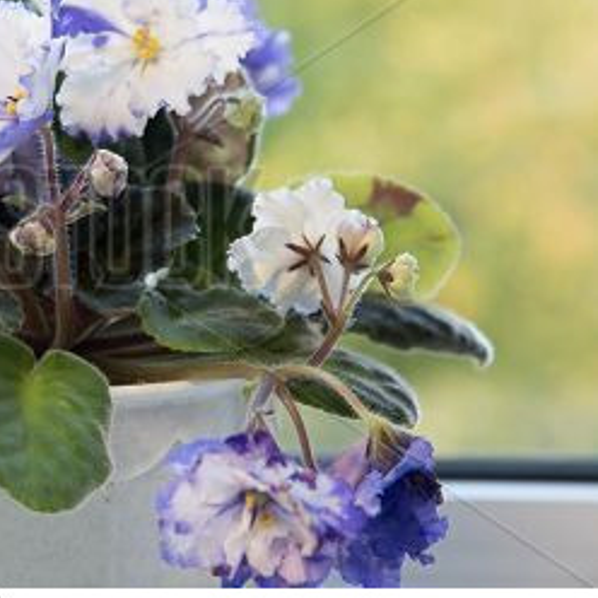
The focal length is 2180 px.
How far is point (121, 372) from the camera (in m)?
0.611
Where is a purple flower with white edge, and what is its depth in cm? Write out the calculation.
Location: (254, 514)
Opposite edges: (160, 493), (353, 534)
Size in pixels = sqrt((353 - 160)**2 + (534 - 493)**2) = 197 px
Actual size ~ 4.8 cm
Depth = focal length * actual size / size in pixels = 2180 * 4.8 / 197 = 53.1 cm
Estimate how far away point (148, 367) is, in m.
0.607
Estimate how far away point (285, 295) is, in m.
0.589
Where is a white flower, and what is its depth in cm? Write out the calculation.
Location: (141, 42)
Opposite edges: (66, 73), (235, 3)
Size in pixels = sqrt((235 - 66)**2 + (73 - 3)**2) = 183 px
Actual size ~ 4.8 cm
Depth = focal length * actual size / size in pixels = 2180 * 4.8 / 183 = 57.2 cm
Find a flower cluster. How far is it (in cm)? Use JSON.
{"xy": [59, 39], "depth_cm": 55.5}
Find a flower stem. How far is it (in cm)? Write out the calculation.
Location: (61, 247)
Opposite edges: (49, 129), (68, 346)
Size in pixels = sqrt((68 - 49)**2 + (346 - 129)**2) = 218 px
Actual size ~ 5.9 cm
Depth = focal length * actual size / size in pixels = 2180 * 5.9 / 218 = 59.0 cm
